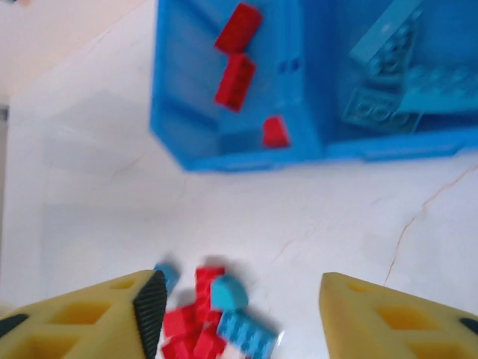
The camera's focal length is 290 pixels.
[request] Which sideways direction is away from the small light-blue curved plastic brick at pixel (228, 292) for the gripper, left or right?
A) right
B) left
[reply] A
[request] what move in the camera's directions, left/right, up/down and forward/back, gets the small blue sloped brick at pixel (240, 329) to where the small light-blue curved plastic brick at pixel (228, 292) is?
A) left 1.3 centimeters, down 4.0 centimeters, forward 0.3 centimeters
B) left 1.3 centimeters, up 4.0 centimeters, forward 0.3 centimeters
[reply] B
